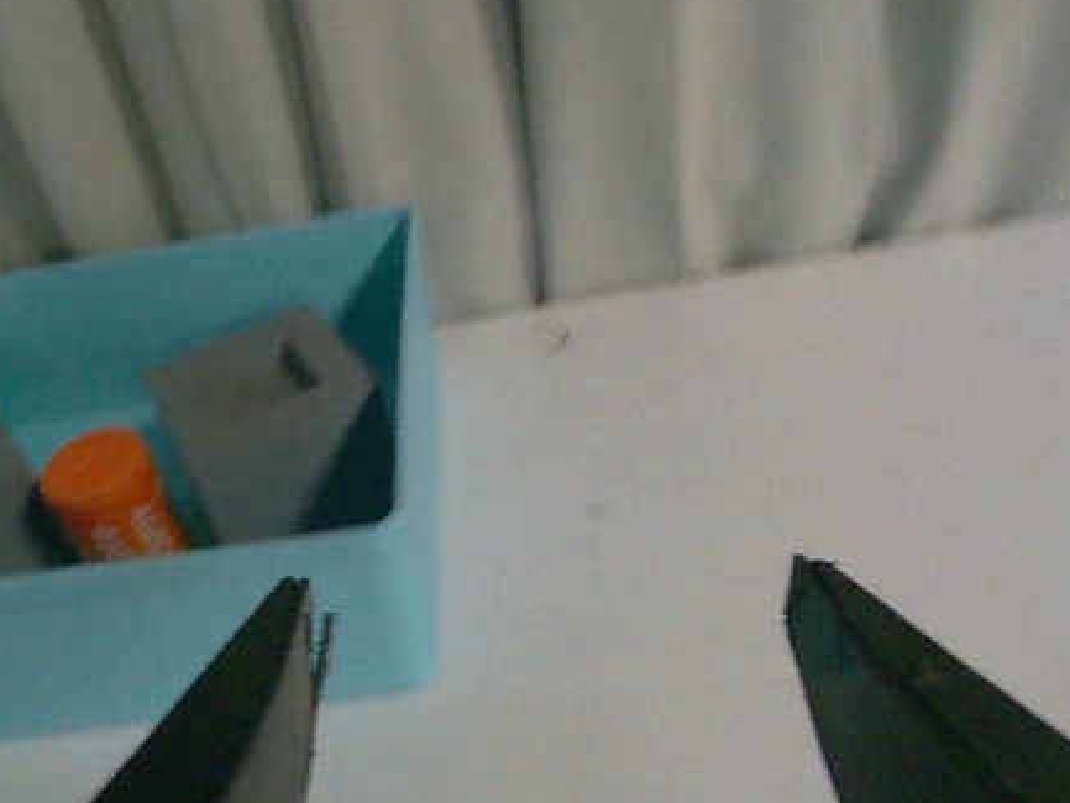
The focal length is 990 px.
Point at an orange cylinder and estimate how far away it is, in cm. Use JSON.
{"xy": [100, 483], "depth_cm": 41.8}
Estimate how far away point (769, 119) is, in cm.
55.0
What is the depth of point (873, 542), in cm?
42.4
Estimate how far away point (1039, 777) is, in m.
0.068
